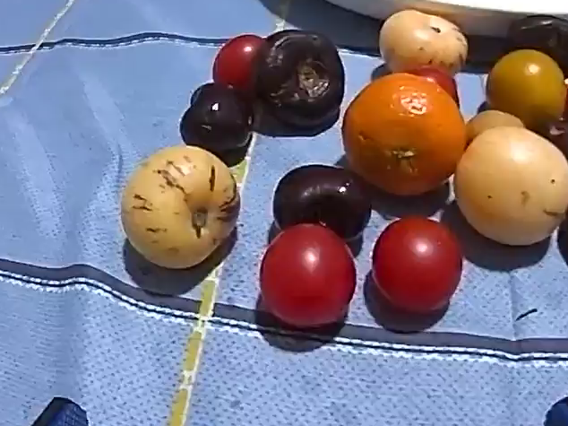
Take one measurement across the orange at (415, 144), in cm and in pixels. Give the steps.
Physical span ≈ 4.4 cm
Endpoints: (357, 94), (451, 175)
Span in the image = √((451 − 357)² + (175 − 94)²) = 124 px
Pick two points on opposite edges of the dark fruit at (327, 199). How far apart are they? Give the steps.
Physical span ≈ 3.3 cm
Endpoints: (275, 190), (371, 207)
Span in the image = √((371 − 275)² + (207 − 190)²) = 97 px
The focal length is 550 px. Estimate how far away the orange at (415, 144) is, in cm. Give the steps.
Depth = focal length × physical span / span in the image = 550 × 4.4 / 124 = 19.5 cm
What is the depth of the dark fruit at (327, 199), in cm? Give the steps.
Depth = focal length × physical span / span in the image = 550 × 3.3 / 97 = 18.7 cm
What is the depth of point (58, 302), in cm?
18.3
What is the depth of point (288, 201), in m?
0.18
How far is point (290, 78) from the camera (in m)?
0.22
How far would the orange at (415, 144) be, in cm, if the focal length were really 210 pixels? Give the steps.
Depth = focal length × physical span / span in the image = 210 × 4.4 / 124 = 7.5 cm
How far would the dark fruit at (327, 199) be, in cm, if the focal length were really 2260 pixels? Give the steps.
Depth = focal length × physical span / span in the image = 2260 × 3.3 / 97 = 76.9 cm
